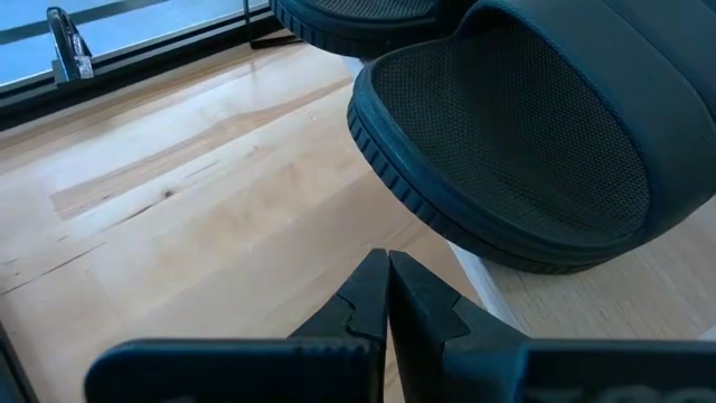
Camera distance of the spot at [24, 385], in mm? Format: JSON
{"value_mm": 200}
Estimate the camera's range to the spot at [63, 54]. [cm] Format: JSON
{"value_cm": 28.0}
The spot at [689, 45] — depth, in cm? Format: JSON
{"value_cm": 10.9}
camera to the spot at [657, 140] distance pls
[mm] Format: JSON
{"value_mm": 101}
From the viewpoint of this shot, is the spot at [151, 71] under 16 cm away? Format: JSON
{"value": false}
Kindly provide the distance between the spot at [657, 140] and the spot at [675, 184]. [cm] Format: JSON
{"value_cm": 1.4}
